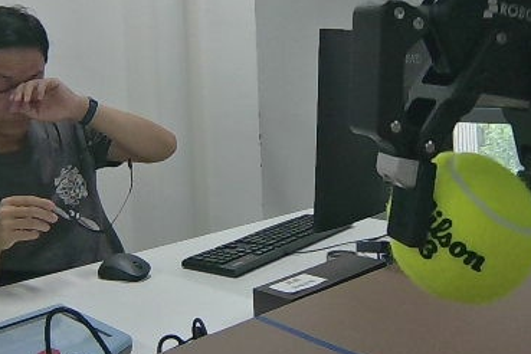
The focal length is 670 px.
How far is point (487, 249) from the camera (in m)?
0.269
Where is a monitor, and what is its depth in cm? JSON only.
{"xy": [353, 193], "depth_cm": 110.0}
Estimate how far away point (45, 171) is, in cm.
148.4
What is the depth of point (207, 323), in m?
1.029
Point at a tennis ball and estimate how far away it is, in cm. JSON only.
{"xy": [478, 252], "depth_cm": 27.0}
